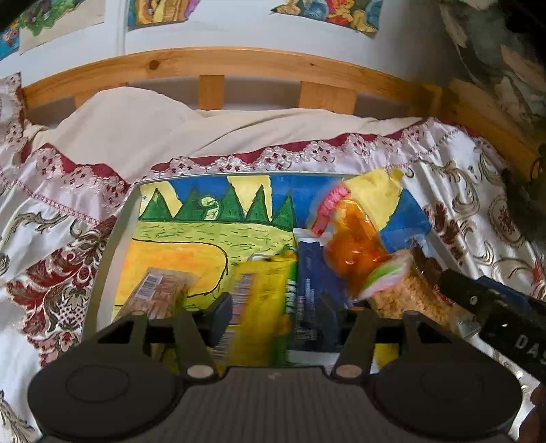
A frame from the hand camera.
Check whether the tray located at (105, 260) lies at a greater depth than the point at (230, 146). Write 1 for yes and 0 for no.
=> 0
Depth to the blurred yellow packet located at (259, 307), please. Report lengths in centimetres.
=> 18.6 cm from the camera.
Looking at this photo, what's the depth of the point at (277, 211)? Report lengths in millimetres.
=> Estimated at 309 mm.
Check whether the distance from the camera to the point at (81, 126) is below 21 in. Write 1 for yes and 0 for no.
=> 1
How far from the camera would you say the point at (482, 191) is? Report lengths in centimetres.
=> Roughly 29.1 cm from the viewpoint.
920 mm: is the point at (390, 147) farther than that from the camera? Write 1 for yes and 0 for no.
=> 0
